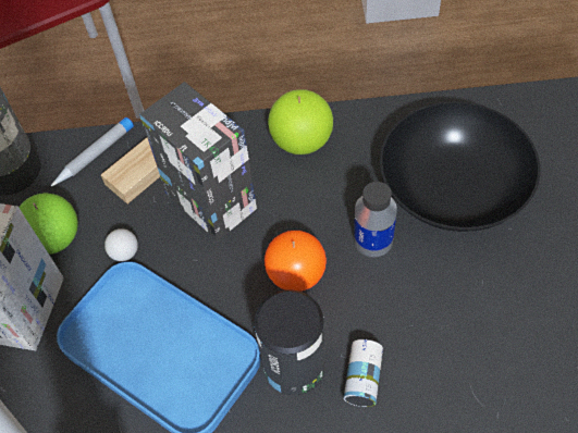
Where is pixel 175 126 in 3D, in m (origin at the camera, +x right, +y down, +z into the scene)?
(-0.120, -0.095, 0.821)

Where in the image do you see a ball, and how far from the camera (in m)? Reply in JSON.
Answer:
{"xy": [121, 245], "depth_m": 0.888}

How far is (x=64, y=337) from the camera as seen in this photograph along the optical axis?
86.5 centimetres

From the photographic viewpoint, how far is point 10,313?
791mm

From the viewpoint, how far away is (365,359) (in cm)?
80.2

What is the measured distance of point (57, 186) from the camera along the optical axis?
0.98m

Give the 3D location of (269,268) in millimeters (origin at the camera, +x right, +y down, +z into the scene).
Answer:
(-21, 57, 852)

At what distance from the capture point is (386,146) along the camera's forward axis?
92.7 centimetres

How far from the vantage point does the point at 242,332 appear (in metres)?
0.84

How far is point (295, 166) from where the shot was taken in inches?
38.43

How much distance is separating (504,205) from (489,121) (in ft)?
0.36

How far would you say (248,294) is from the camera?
885 millimetres

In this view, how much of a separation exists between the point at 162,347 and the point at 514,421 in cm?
37.7

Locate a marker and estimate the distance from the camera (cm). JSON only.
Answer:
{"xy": [95, 150], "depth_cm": 98.9}

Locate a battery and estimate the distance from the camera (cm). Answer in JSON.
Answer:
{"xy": [364, 373], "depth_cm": 79.4}

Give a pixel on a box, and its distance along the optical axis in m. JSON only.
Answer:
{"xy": [200, 159], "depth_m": 0.797}
